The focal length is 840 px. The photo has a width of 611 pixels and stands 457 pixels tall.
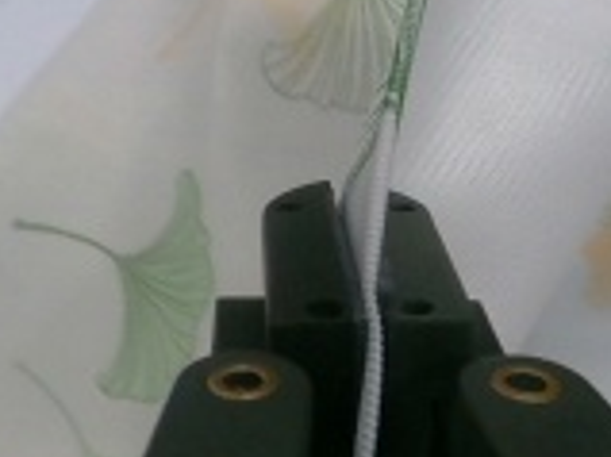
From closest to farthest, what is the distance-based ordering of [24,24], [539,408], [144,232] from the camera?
[539,408] → [144,232] → [24,24]

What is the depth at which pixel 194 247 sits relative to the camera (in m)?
0.28

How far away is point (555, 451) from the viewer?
0.222 ft

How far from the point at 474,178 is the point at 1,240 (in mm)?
201

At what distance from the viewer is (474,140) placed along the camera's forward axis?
0.15 m

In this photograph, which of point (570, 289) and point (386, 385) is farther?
point (570, 289)

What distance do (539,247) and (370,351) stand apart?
0.08m

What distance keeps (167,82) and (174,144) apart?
0.04 metres

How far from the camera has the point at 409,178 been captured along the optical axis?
15.1 cm

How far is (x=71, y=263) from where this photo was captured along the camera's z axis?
0.959ft

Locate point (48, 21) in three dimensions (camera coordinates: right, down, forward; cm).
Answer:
(-11.6, -9.3, 37.8)

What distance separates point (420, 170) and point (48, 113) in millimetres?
229

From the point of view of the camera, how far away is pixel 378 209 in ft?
0.34

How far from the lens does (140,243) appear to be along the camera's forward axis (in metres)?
0.29

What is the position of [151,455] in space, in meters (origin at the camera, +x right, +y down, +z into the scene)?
(-0.013, 0.019, 0.068)

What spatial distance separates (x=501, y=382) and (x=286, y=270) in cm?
2.9

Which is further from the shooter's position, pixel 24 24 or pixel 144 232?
pixel 24 24

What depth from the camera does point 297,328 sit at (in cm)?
8.5

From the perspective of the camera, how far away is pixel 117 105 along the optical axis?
34.3 cm

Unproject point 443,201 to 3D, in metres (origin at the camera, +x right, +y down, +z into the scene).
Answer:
(0.025, -0.005, 0.152)

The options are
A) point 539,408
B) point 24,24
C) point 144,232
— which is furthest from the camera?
point 24,24

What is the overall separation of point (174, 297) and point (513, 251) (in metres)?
0.15
